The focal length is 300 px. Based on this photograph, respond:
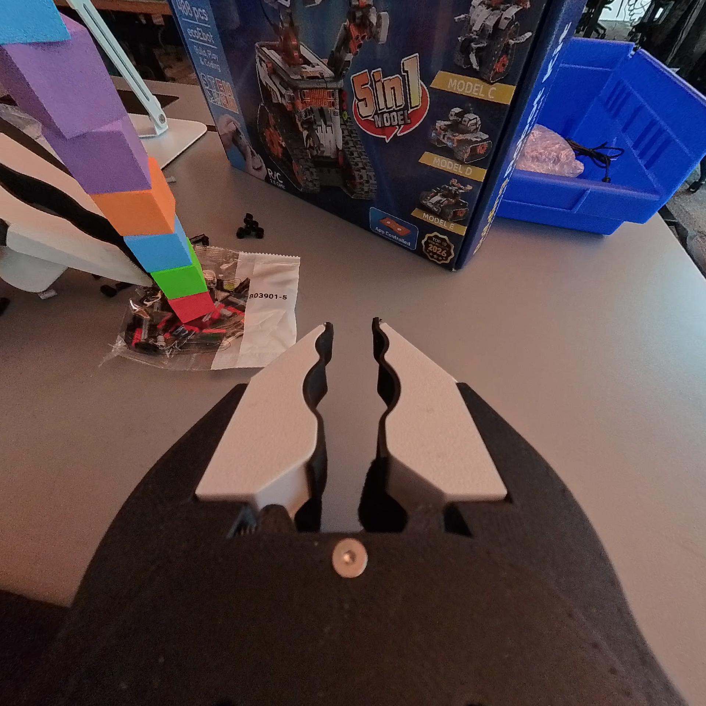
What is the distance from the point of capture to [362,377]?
0.672ft

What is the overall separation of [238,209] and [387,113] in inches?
7.33

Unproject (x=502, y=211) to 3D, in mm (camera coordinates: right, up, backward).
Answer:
(157, 148, -309)

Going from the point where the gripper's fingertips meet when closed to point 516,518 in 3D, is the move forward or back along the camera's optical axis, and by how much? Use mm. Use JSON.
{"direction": "back", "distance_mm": 93}

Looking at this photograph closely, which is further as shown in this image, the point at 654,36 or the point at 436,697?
the point at 654,36

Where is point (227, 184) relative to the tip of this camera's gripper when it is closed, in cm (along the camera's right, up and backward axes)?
(-14.7, 18.1, -19.3)

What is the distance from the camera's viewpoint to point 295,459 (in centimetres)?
7.0

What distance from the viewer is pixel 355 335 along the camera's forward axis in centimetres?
22.5

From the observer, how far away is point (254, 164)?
33.9cm

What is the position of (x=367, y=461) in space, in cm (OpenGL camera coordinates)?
(0.9, -6.3, -17.3)

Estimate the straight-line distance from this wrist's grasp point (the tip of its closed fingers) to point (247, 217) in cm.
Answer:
19.4

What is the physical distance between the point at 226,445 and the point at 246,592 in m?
0.04

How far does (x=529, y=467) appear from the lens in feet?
0.23

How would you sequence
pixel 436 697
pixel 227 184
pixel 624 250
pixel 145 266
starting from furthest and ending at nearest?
1. pixel 227 184
2. pixel 624 250
3. pixel 145 266
4. pixel 436 697

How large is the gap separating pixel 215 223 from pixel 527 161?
32.7 cm

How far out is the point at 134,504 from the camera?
0.198 feet

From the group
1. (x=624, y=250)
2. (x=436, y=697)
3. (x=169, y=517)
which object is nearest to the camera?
(x=436, y=697)

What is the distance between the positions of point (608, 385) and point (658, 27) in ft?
13.66

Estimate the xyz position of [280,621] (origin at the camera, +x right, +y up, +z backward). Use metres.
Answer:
(-0.010, -0.039, -0.043)

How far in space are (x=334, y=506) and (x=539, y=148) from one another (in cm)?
38.5

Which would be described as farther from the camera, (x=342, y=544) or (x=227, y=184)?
(x=227, y=184)

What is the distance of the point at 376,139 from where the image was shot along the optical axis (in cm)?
22.3

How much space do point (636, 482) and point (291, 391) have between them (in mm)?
208

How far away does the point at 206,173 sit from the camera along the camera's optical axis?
358 millimetres

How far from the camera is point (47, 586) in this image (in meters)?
0.14

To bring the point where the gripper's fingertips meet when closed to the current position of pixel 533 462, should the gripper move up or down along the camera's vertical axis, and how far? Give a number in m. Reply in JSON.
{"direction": "down", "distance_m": 0.041}

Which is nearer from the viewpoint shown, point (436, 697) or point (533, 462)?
point (436, 697)
